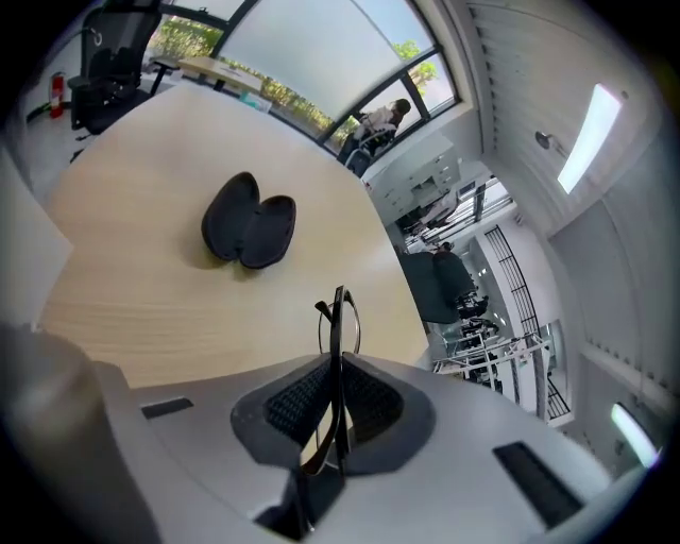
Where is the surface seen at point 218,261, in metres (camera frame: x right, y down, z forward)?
(-0.162, -0.020, 0.189)

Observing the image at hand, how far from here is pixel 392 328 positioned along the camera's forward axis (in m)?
0.452

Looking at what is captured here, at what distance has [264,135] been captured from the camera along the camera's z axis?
386 mm

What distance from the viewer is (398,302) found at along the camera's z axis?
21.85 inches

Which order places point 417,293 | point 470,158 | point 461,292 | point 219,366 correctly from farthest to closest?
point 470,158 → point 417,293 → point 461,292 → point 219,366

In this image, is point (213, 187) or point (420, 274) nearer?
point (213, 187)

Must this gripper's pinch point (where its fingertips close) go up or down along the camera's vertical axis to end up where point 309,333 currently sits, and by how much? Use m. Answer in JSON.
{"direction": "down", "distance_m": 0.039}

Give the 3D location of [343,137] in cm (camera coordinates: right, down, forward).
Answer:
(8.5, -201.5, 191.1)

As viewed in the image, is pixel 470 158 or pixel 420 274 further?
pixel 470 158

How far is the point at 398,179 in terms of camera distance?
2.030 metres

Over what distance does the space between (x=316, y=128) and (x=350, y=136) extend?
675 millimetres

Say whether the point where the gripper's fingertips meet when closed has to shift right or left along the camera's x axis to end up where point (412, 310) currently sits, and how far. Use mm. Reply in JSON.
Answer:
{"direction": "right", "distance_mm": 314}

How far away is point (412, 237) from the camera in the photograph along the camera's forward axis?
3.743 meters

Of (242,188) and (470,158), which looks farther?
(470,158)

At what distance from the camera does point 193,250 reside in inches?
6.65

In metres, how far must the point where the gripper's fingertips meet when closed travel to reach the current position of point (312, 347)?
0.153

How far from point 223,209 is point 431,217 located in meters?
3.793

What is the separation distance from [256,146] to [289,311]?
0.448 meters

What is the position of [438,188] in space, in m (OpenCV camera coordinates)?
(1.629, -1.427, 2.177)

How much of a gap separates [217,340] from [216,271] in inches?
3.48

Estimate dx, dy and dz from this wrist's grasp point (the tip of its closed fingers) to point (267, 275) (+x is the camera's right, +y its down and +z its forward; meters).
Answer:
(-0.103, -0.054, 0.133)

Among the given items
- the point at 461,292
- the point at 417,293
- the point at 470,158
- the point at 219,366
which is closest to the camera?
the point at 219,366

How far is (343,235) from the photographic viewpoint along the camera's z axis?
1.518ft

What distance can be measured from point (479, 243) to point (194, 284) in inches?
275.06

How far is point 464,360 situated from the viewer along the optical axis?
216.1 cm

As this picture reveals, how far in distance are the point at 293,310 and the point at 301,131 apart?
245.5 centimetres

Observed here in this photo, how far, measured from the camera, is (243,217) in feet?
0.724
